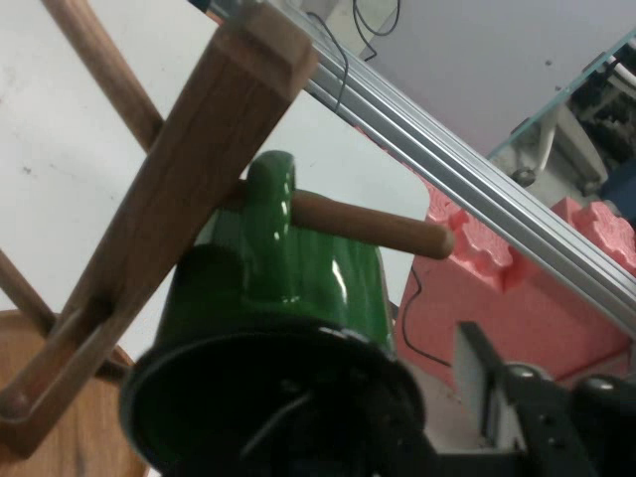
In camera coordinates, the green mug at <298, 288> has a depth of 159 mm.
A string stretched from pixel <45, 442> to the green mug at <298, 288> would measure 268 mm.
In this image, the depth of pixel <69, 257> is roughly 433 mm.
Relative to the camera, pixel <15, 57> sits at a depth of 501 mm.
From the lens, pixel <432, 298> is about 1177 mm away.
